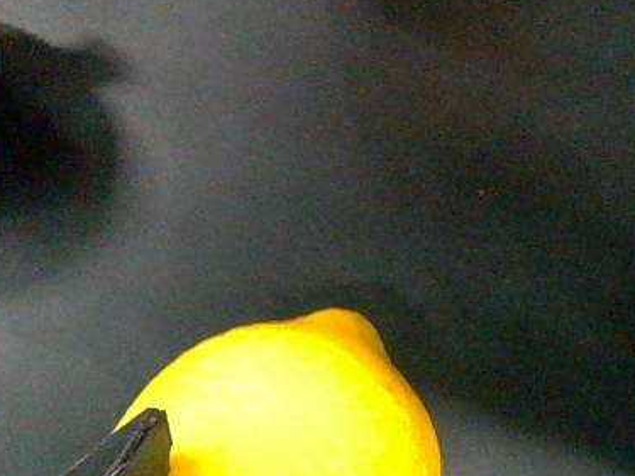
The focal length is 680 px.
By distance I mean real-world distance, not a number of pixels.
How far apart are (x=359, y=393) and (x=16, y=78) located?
0.15 metres

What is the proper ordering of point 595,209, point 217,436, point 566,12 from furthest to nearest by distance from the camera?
1. point 566,12
2. point 595,209
3. point 217,436

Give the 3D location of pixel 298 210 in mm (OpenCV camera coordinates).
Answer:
(-5, -7, 178)

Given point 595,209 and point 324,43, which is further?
point 324,43

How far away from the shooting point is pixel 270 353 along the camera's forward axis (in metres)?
0.11

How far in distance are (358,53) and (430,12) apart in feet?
0.08

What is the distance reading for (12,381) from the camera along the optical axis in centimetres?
17.2

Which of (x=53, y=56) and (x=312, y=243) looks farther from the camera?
(x=53, y=56)

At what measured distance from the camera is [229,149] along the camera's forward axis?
0.611 ft

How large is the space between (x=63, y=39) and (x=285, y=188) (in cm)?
8.1

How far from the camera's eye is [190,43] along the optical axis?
0.20m

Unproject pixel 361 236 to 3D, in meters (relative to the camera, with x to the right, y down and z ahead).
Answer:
(0.011, 0.000, 0.172)

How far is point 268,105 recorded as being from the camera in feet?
0.62

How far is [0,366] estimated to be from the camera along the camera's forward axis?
0.17 m

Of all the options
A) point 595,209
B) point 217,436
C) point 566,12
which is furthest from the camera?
point 566,12

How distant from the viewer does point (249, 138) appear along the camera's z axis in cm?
18.7

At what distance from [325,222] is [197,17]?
0.243 ft

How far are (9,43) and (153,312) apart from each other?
0.308 ft

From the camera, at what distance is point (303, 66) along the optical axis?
19.2 cm

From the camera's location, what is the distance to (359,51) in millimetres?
191

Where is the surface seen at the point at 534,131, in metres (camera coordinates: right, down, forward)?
(0.057, -0.028, 0.175)

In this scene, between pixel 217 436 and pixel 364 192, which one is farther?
pixel 364 192
